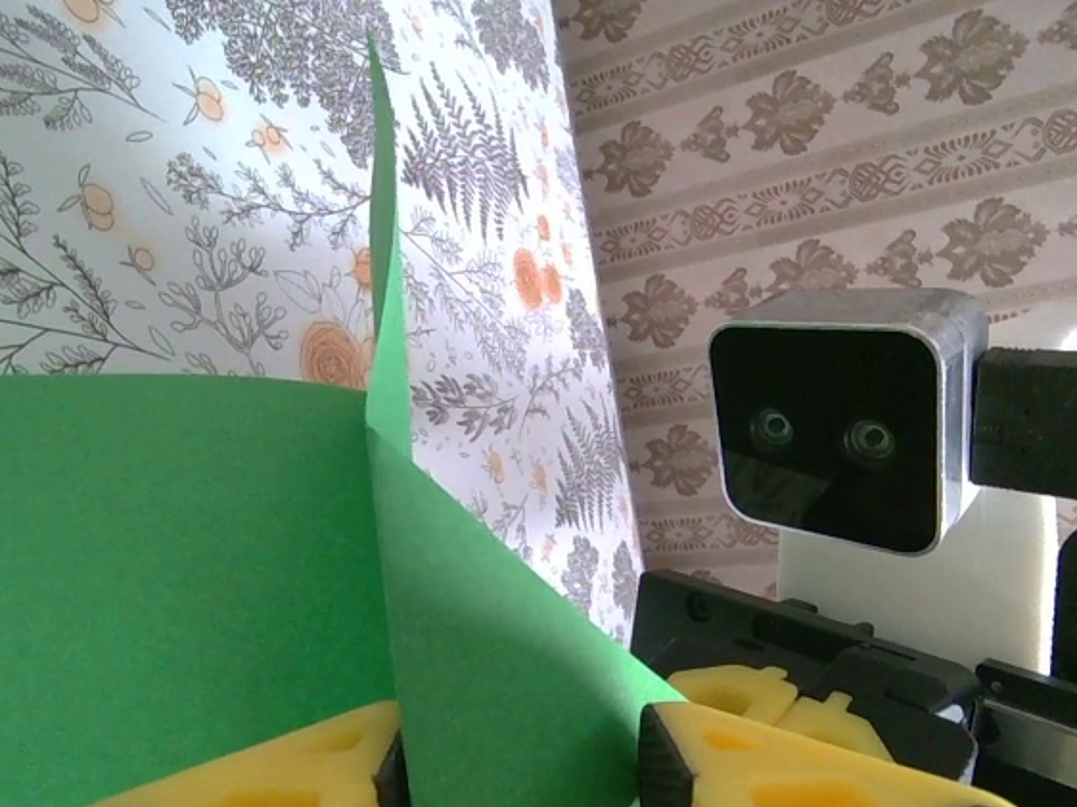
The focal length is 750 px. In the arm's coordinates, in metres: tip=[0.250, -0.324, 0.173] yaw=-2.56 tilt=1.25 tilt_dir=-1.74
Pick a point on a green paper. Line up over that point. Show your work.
Green paper: pixel (144, 585)
Spot straight below the gripper: left of the picture
Gap right in the picture ≈ -0.021 m (measured in the arm's xy plane; from this camera angle, the point appears right of the landing spot)
Gap up in the picture ≈ 0.020 m
Picture right, in the arm's axes = (cos(yaw), sin(yaw)) = (cos(-2.56), sin(-2.56)) = (-0.836, -0.549)
Picture up, in the arm's axes = (-sin(yaw), cos(yaw)) = (0.549, -0.836)
Move = gap right · picture right + gap up · picture up = -0.021 · (-0.836, -0.549) + 0.020 · (0.549, -0.836) = (0.029, -0.005) m
New position = tip + move = (0.250, -0.324) + (0.029, -0.005) = (0.279, -0.329) m
Length of the move = √(0.029² + (-0.005)²) = 0.029 m
Lined up before the move (within 0.02 m)? 0.029 ≥ 0.02, so no
